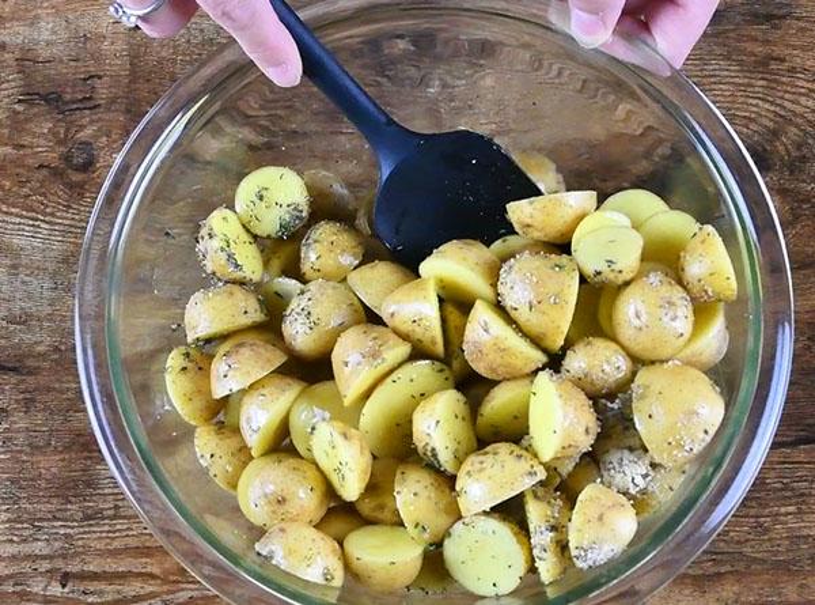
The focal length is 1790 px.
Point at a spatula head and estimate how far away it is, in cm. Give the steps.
Pixel: (447, 195)
Edges: (374, 227), (515, 163)
Apparent size = sqrt((515 - 374)^2 + (227 - 163)^2) = 155 px
True size: about 6.5 cm
Depth = focal length * true size / apparent size = 1790 * 6.5 / 155 = 75.1 cm
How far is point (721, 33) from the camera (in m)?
0.81
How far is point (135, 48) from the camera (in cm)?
82.5
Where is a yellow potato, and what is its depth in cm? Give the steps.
Pixel: (400, 405)
Edges: (371, 450), (432, 360)
Apparent size = sqrt((432 - 371)^2 + (450 - 360)^2) = 109 px
True size: about 4.3 cm
Depth = focal length * true size / apparent size = 1790 * 4.3 / 109 = 70.6 cm
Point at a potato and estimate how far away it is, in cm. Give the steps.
Pixel: (675, 411)
Edges: (667, 363), (683, 462)
Apparent size = sqrt((683 - 667)^2 + (462 - 363)^2) = 100 px
True size: about 3.8 cm
Depth = focal length * true size / apparent size = 1790 * 3.8 / 100 = 68.0 cm
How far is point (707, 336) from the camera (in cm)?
69.8
